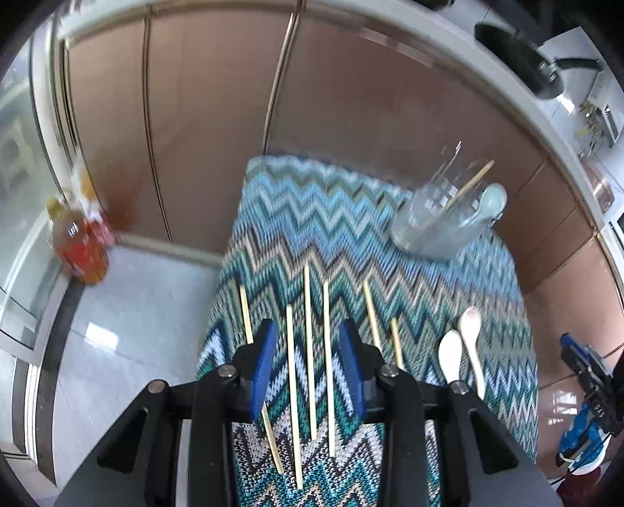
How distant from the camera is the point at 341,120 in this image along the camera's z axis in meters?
0.343

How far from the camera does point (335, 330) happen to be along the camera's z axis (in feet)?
0.820

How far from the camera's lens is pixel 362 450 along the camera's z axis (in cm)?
18.0

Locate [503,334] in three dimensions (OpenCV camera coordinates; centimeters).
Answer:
(35.0, 12.9, 31.0)

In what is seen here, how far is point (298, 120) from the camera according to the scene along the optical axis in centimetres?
34.9

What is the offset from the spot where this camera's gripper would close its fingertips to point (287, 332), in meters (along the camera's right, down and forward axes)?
(-0.022, 0.036, 0.104)

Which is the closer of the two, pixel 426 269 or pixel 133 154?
pixel 426 269

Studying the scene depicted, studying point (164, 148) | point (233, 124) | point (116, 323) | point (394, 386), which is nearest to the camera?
point (394, 386)

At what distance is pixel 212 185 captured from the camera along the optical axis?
18.63 inches

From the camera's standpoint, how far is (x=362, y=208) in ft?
1.220

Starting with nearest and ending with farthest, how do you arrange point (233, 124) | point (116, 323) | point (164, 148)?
point (233, 124)
point (164, 148)
point (116, 323)

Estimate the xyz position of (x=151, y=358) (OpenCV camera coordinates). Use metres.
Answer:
(-0.456, 0.279, 0.546)

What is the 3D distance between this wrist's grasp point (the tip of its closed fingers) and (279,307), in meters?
0.122

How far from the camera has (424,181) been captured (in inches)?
16.59

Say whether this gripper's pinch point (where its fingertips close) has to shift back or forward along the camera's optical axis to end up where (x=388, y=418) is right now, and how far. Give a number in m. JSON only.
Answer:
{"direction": "back", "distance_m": 0.074}

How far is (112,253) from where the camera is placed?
66.0 cm

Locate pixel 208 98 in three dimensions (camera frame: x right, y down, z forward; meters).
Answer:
(-0.170, -0.278, 0.310)

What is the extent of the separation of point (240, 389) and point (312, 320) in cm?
18.4

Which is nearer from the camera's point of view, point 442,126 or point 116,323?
point 442,126

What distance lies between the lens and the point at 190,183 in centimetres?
46.9

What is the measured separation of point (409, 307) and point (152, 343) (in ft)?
2.234

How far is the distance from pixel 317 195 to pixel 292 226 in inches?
3.26

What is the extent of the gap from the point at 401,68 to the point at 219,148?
35.0 cm

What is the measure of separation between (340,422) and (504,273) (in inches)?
17.87

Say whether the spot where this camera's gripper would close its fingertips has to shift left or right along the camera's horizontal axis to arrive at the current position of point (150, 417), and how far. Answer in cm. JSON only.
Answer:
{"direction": "left", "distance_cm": 4.7}

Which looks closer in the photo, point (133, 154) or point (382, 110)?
point (382, 110)

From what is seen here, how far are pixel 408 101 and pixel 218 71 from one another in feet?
1.011
